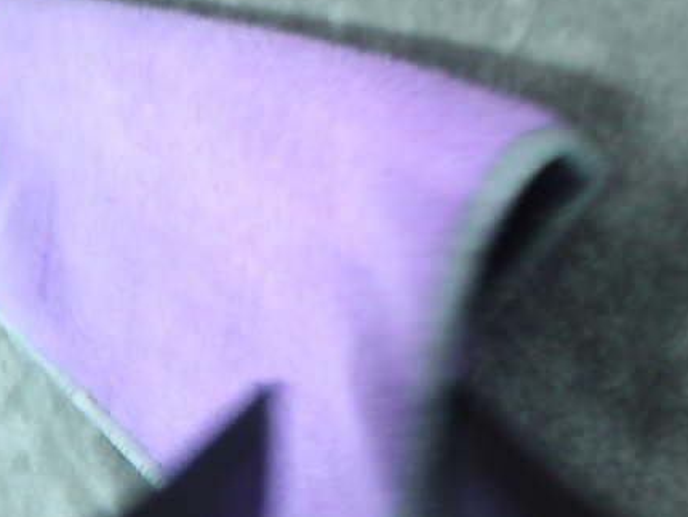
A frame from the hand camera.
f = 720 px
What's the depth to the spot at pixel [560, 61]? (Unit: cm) About 12.7 centimeters from the camera.
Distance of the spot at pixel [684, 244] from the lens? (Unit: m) 0.111 meters from the camera.
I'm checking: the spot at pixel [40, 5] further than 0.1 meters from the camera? yes
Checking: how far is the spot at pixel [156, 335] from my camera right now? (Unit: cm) It's 19.7 centimeters away.
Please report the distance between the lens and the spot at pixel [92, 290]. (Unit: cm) Depth: 22.1 centimeters.
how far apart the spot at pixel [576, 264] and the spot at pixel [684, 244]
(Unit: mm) Estimated: 18 millimeters.
